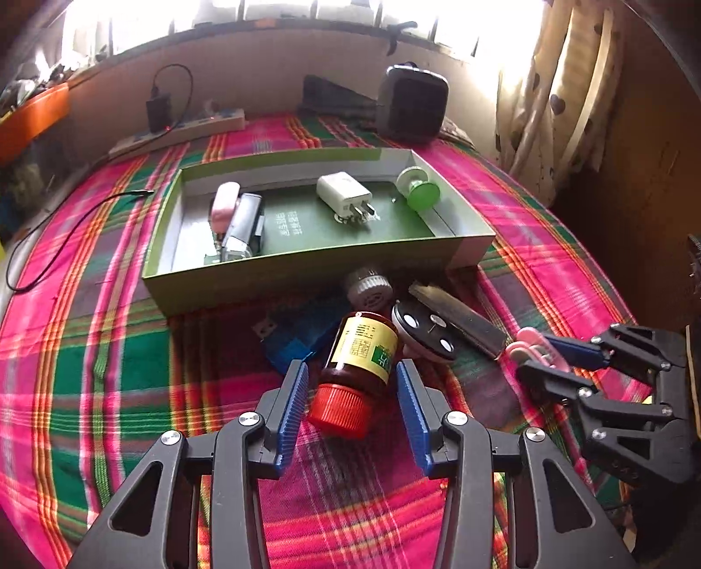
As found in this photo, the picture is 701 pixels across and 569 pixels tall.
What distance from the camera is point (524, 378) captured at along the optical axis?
0.13 metres

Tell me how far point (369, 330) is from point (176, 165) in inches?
13.14

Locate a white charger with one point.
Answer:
(344, 193)

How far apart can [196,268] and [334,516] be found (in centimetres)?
13.9

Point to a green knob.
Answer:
[423,191]

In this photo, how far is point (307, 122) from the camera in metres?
0.41

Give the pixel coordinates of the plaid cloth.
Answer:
(109, 350)

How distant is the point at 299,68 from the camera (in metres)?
0.38

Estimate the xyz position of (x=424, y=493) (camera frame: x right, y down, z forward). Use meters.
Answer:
(0.036, 0.096, 0.103)

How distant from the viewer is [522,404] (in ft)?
0.45

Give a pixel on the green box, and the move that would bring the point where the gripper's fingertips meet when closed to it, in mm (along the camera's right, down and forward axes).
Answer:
(306, 263), offset (-23, -54, 16)

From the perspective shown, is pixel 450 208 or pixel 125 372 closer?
pixel 125 372

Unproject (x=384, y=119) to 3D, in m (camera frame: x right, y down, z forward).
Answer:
(0.056, -0.283, 0.360)

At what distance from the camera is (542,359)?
0.13 m

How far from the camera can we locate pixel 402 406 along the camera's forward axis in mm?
100

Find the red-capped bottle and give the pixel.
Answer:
(357, 372)

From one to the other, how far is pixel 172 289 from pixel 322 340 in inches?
3.50

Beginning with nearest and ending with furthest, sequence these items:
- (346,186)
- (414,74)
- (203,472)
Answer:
(203,472) < (346,186) < (414,74)

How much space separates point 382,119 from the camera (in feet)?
1.19

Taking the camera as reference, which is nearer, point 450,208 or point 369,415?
point 369,415

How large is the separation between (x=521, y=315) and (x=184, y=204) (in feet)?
1.01

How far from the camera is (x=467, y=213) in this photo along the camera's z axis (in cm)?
20.8
